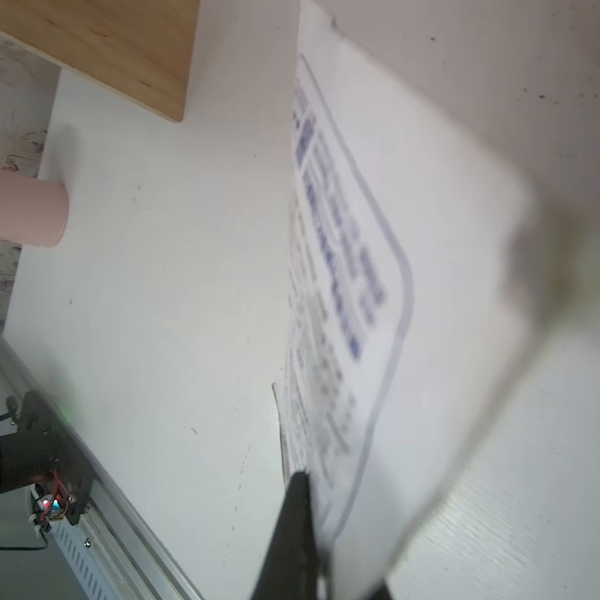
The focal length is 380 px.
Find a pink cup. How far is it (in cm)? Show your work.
Pixel: (14, 207)
Endpoints: (5, 240), (19, 174)
Size in pixels = sqrt((19 - 5)^2 + (240 - 174)^2) = 67 px
True size ≈ 8.4 cm
Distance from the camera = focal length * true size / size in pixels = 380 * 8.4 / 67 = 47.6 cm
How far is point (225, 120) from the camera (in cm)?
37.3
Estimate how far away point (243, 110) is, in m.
0.359
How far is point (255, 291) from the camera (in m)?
0.334
